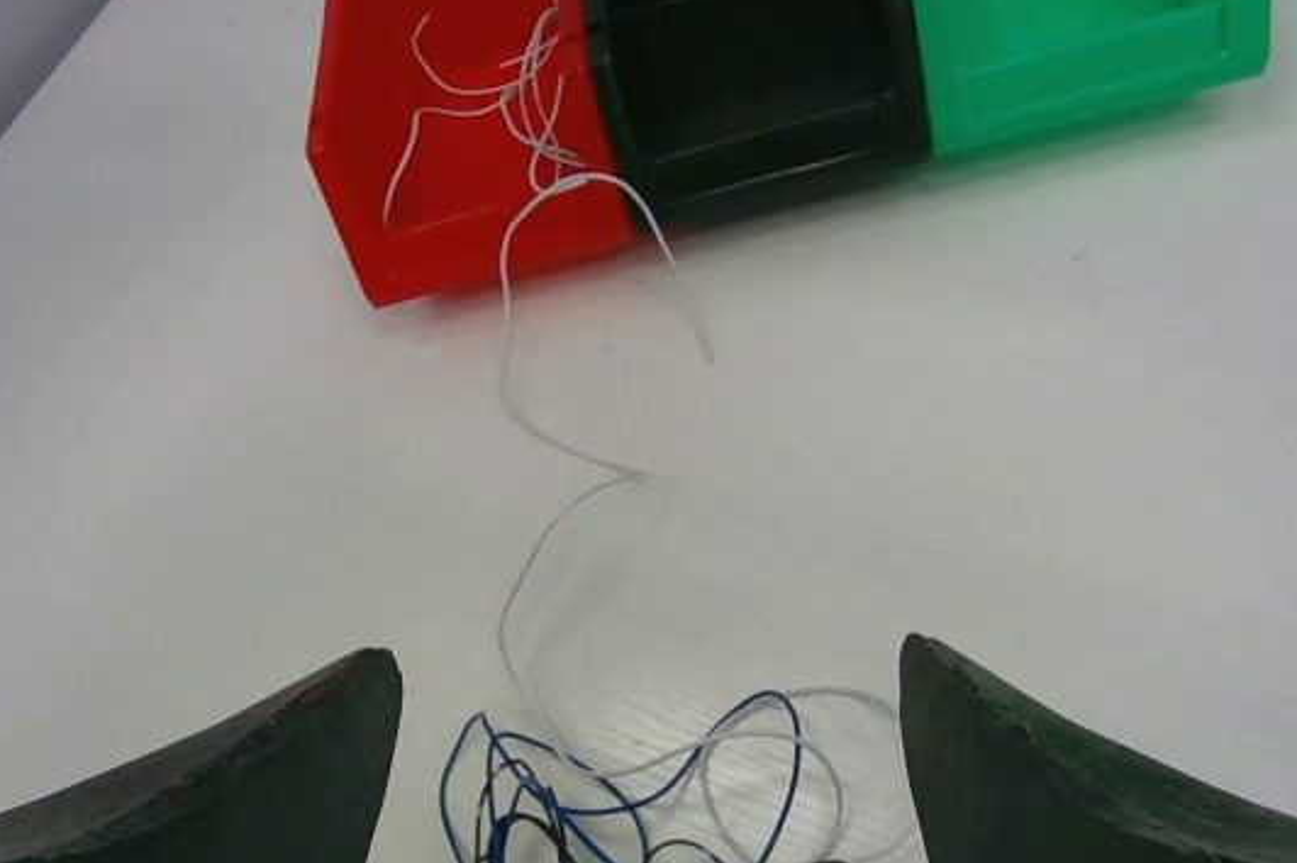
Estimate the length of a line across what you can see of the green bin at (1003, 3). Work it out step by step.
Actual span ≈ 12.4 cm
Opposite edges: (920, 52), (1268, 52)
Span in pixels = 1268 - 920 = 348 px
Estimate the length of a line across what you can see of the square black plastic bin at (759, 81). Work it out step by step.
Actual span ≈ 11.9 cm
Opposite edges: (599, 89), (916, 57)
Span in pixels = √((916 - 599)² + (89 - 57)²) = 319 px
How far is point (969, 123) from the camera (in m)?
0.362
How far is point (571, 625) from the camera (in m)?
0.355
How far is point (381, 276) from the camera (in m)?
0.407
